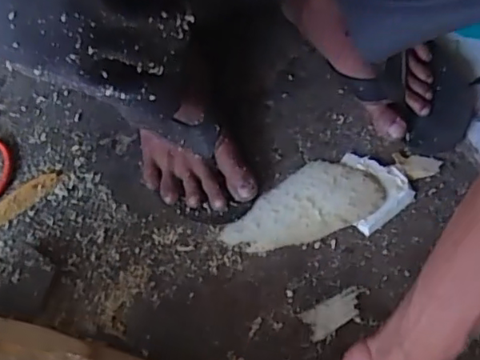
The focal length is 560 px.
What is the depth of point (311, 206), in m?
0.64
